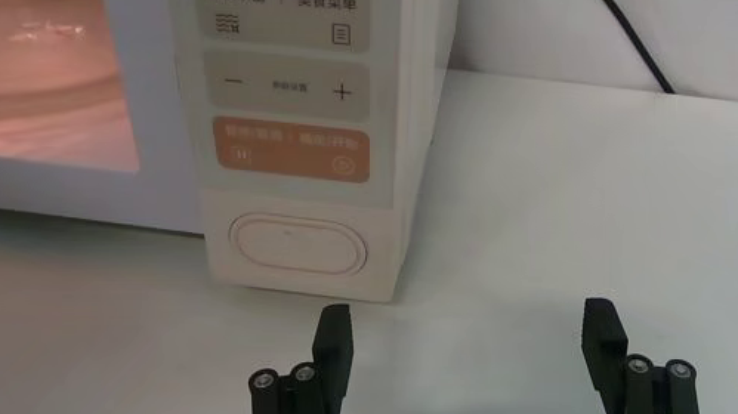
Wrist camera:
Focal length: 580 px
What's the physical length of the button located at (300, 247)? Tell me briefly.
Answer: It's 5.6 centimetres long.
